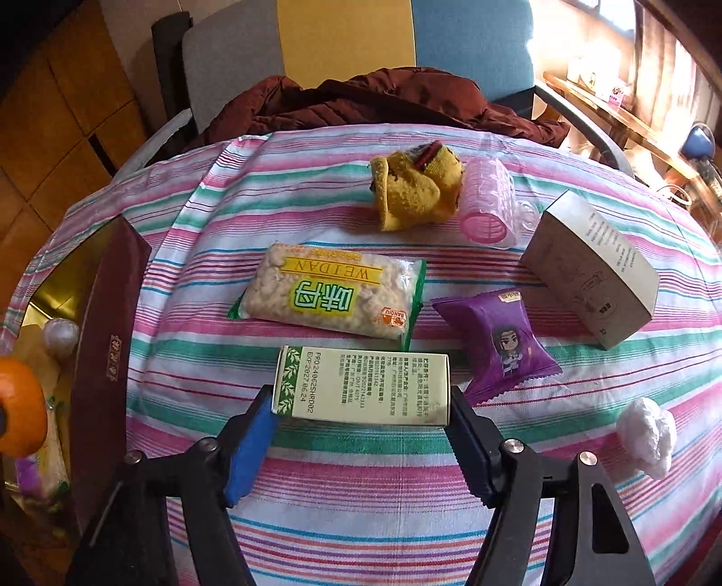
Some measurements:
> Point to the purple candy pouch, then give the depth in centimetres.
x=497, y=342, 12.1 centimeters
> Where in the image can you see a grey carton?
x=590, y=271
